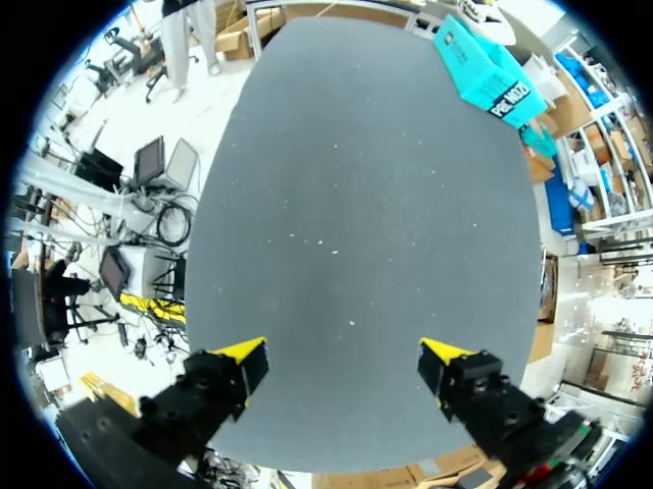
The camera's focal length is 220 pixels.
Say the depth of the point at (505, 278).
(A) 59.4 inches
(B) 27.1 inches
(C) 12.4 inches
(C)
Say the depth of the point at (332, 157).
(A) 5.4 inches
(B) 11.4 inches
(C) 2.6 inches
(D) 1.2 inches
(B)
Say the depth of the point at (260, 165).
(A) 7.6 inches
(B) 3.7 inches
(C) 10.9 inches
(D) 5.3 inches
(C)
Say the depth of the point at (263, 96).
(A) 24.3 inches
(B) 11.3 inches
(B)
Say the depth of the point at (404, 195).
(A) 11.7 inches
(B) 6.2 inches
(A)
